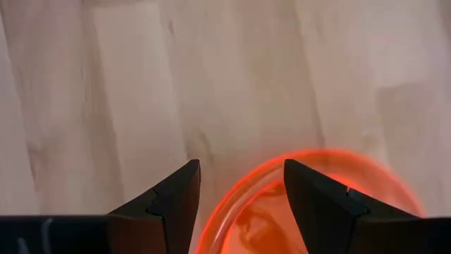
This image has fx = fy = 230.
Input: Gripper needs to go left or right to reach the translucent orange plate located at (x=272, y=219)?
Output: I'd say right.
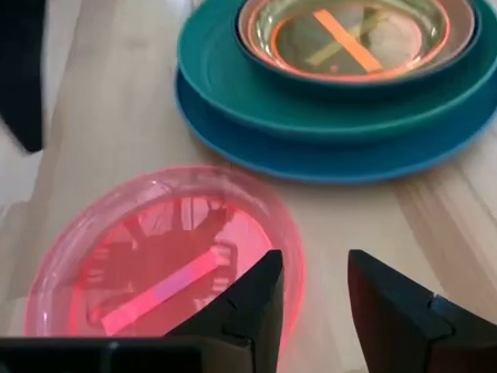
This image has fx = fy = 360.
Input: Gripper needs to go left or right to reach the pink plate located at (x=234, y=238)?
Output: I'd say left.
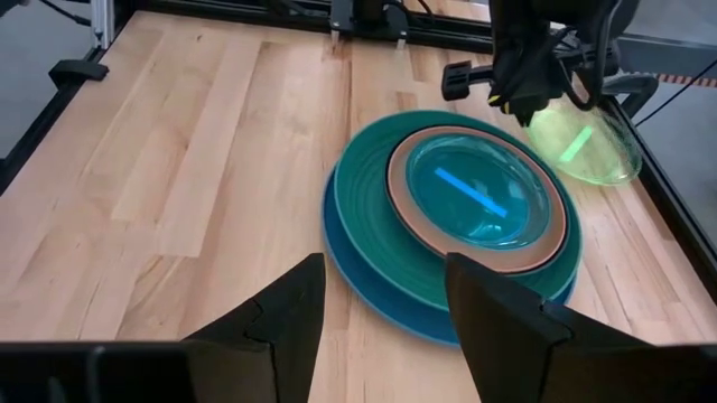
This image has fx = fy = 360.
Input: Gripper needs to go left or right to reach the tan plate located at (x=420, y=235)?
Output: I'd say right.
